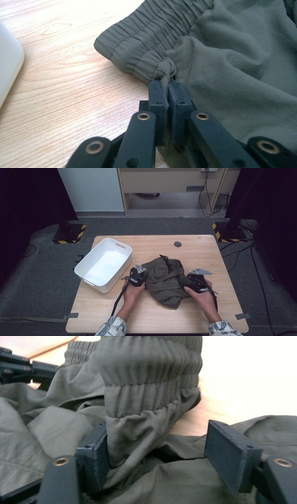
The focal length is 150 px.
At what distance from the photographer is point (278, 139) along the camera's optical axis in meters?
0.083

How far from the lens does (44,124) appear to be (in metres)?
0.107

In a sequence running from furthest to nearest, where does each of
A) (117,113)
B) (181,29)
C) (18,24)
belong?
1. (18,24)
2. (181,29)
3. (117,113)

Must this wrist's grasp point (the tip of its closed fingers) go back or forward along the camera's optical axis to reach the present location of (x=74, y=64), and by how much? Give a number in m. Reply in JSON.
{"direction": "forward", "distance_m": 0.021}

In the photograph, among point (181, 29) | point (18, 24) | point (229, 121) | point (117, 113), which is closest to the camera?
point (229, 121)

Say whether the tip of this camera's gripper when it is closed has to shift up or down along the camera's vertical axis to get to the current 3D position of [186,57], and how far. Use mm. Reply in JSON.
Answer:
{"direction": "up", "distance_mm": 27}

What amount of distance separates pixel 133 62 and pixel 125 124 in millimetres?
43

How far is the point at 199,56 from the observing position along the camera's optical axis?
4.13 inches

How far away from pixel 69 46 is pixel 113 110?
8.4 centimetres

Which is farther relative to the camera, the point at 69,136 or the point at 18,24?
the point at 18,24

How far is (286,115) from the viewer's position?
8.6 centimetres

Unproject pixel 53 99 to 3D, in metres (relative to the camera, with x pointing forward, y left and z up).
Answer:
(0.117, 0.074, -0.012)

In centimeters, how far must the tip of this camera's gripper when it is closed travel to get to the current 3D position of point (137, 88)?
1.9

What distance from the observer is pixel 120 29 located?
0.361 feet

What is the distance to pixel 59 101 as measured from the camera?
116mm

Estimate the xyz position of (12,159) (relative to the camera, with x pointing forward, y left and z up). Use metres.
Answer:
(0.095, 0.086, -0.048)

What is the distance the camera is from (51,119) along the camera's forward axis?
10.8 centimetres

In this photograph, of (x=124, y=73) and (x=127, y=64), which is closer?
(x=127, y=64)

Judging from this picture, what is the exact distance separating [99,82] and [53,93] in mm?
37

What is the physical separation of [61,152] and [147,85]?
0.070m

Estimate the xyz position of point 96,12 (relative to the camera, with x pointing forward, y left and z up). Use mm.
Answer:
(175, 61, 83)

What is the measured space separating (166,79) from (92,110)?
0.059m

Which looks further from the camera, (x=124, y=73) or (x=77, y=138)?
(x=124, y=73)

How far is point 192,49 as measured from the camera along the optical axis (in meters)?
0.112

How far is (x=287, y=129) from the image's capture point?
85 mm

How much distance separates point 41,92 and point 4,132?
34 millimetres

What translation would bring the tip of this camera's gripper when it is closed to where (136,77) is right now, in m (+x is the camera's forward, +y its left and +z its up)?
(-0.001, 0.018, 0.012)
